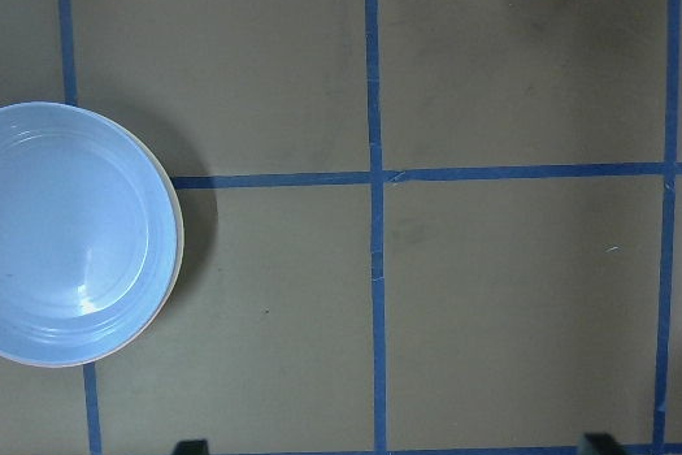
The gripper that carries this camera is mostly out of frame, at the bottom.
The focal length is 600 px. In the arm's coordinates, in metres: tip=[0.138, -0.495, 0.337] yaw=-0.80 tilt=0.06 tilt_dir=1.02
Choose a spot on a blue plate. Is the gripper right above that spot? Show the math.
Blue plate: at (51, 233)
Where the gripper would land: (367, 280)
Gap right in the image ≈ -0.259 m
Gap up in the image ≈ 0.046 m
Image right, in the arm's axes = (cos(yaw), sin(yaw)) = (cos(-0.80), sin(-0.80)) = (0.697, -0.717)
Image up, in the arm's axes = (-sin(yaw), cos(yaw)) = (0.717, 0.697)
Move = gap right × image right + gap up × image up = -0.259 × (0.697, -0.717) + 0.046 × (0.717, 0.697) = (-0.148, 0.218) m
Goal = tip + move = (0.138, -0.495) + (-0.148, 0.218) = (-0.010, -0.277) m
Length of the move = √((-0.148)² + 0.218²) = 0.263 m
Lined up (within 0.02 m)? 0.263 ≥ 0.02, so no
